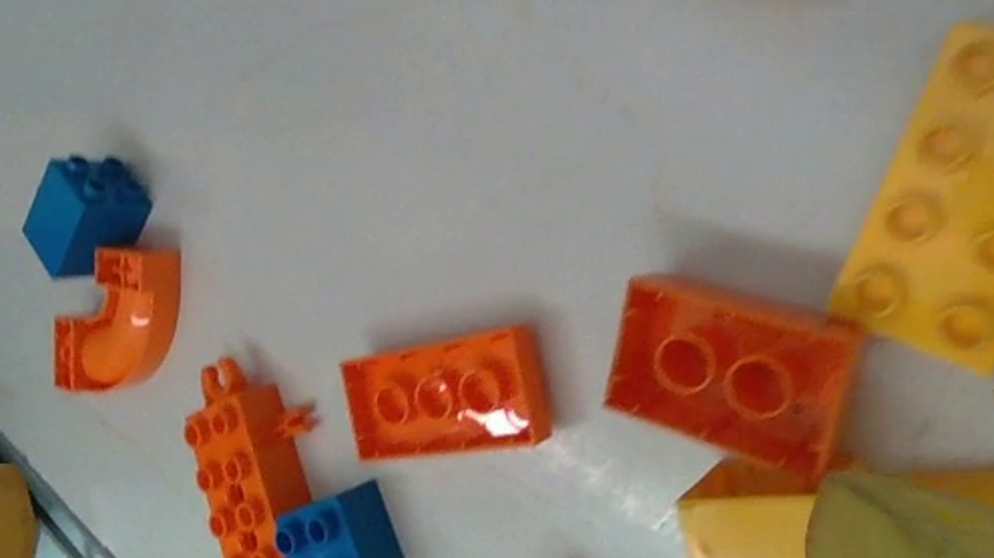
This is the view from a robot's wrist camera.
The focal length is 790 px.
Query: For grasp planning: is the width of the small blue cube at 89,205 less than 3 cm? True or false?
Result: False
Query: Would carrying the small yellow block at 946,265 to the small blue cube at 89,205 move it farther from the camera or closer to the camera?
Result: farther
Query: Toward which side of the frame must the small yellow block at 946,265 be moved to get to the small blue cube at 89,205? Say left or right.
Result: left
